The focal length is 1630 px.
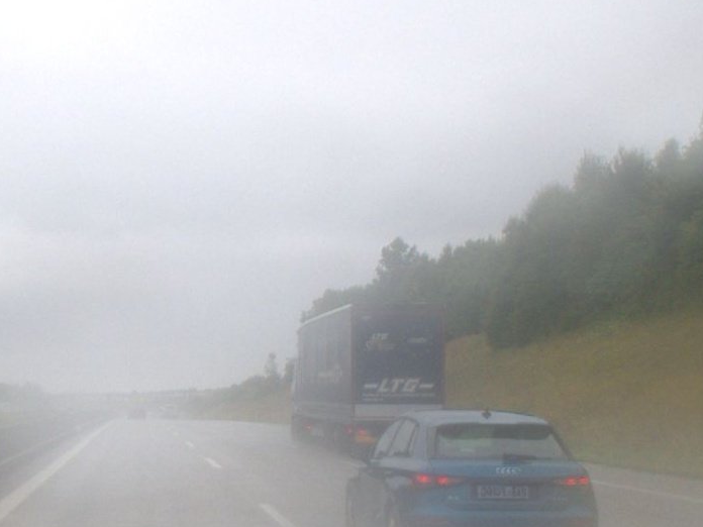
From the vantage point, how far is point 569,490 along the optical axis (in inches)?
481

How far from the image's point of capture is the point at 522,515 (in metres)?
12.2

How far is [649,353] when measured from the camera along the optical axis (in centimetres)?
1229

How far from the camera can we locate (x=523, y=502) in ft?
40.0

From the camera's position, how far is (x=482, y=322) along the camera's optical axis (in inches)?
1734

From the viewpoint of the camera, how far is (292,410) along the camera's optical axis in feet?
143

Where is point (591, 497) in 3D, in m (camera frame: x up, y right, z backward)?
(-1.66, 1.77, -12.27)

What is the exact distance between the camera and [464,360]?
44031mm

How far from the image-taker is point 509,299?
1733 inches

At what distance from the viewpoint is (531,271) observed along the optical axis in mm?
44014

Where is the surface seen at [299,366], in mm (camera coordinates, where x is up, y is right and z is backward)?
(-2652, -1402, -43605)
